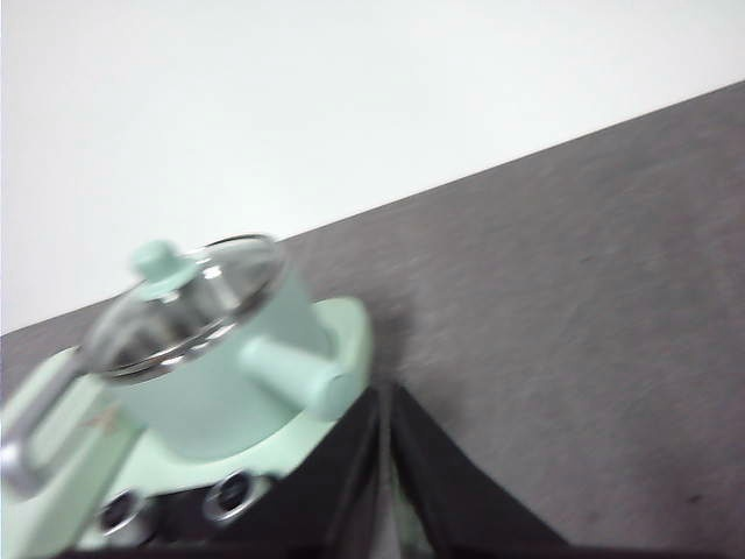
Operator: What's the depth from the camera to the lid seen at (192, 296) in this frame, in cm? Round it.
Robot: about 37 cm
